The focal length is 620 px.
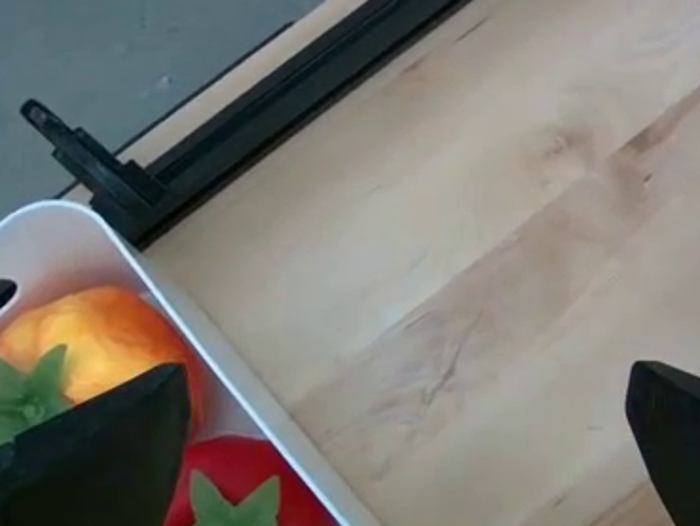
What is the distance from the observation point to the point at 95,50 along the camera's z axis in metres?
1.319

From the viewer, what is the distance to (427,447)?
0.766 feet

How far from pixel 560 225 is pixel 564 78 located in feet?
0.217

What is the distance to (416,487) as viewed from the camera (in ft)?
0.755

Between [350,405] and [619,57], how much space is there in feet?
0.613

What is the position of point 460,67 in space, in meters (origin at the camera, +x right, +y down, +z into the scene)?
(0.049, -0.086, 0.274)

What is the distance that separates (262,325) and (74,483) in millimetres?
184

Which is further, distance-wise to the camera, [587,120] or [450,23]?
[450,23]

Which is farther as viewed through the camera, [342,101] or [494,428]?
[342,101]

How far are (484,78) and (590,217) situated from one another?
7.6 centimetres

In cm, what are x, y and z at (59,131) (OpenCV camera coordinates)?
(-11.5, -5.2, 24.5)

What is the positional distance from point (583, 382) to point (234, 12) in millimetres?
1250

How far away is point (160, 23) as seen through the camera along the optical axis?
131.4cm

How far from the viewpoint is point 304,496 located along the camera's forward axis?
7.00 inches

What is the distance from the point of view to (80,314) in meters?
0.194

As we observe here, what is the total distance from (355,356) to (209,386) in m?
0.059

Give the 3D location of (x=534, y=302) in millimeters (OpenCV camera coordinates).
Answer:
(73, 16, 243)

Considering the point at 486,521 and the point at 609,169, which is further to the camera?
the point at 609,169

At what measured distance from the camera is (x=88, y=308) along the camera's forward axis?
19.7 centimetres

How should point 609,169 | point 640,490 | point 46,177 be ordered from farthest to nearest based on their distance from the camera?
point 46,177 → point 609,169 → point 640,490

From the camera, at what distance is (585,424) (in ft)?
0.749

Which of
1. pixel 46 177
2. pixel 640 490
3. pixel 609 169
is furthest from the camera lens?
pixel 46 177

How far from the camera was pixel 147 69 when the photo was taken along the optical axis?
4.226 ft
